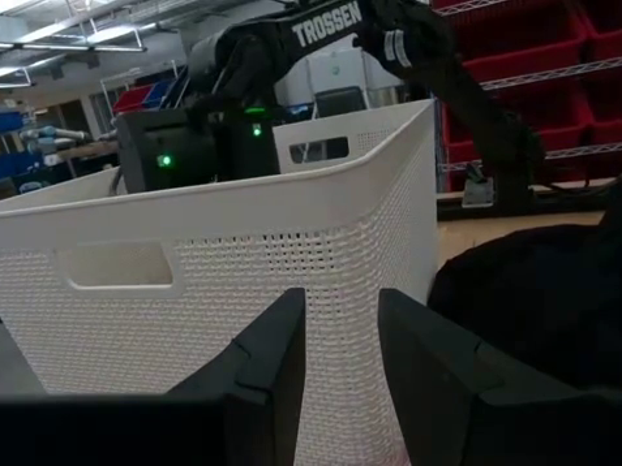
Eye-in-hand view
### What's the lateral misalignment of the white bin at (252, 258) relative to the jaws? Reply in plain English.
1.3 inches to the left to line up with the white bin at (252, 258).

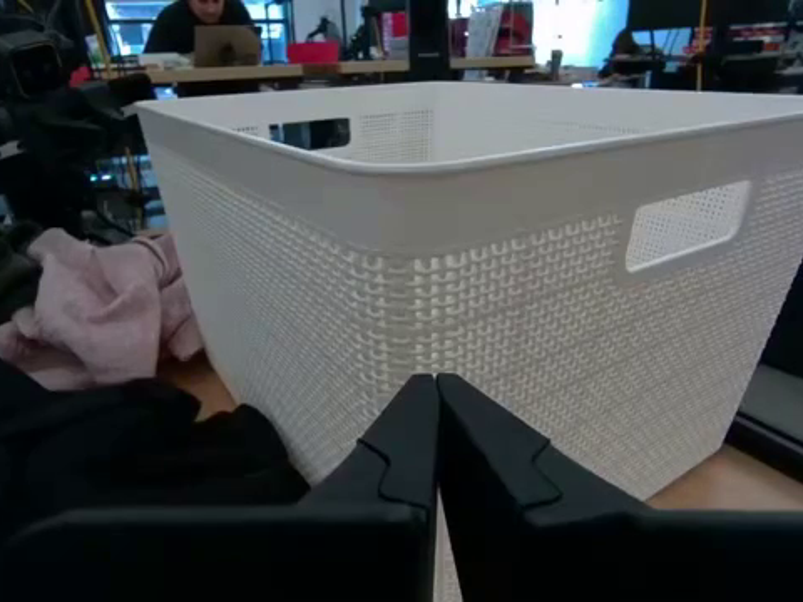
### What's the lateral misalignment of the pink garment at (107, 316) relative to the jaws? Reply in plain English.
8.9 inches to the left to line up with the pink garment at (107, 316).

